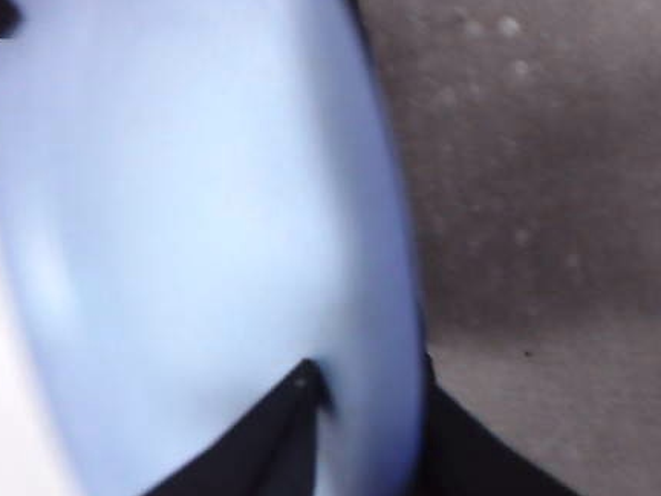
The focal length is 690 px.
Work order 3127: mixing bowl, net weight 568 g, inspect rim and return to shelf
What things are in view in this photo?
A pale blue curved object, dark gripper fingers, a grey-brown surface
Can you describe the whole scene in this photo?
This is a blurry close-up of a smooth, pale blue object with a curved rim, which fills much of the view. Dark gripper fingers reach in from the bottom on either side of its edge. A speckled grey-brown surface lies to the right, and a bright white area shows at the lower left.
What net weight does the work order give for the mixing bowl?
568 g
how far the blue plate at [193, 227] from pixel [539, 385]
[centimetres] No need to be exact. Answer in a sentence.
The actual distance between the blue plate at [193, 227] and pixel [539, 385] is close to 26 centimeters.
which one closer to camera, pixel [187, 218] or pixel [498, 453]? Answer in a sentence.
Between pixel [187, 218] and pixel [498, 453], the one more in the foreground is pixel [498, 453].
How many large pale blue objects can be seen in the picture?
There is one large pale blue object.
How far back from the lens is pixel [372, 352]? [centimetres] No need to be exact. Answer in a sentence.
The estimated depth of pixel [372, 352] from the camera is 9 centimeters.
Work out how far the blue plate at [193, 227] is from the camera's viewpoint. [centimetres] No need to be exact. Answer in a sentence.
Measured from the camera, the blue plate at [193, 227] is 18 centimeters away.
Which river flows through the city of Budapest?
The Danube
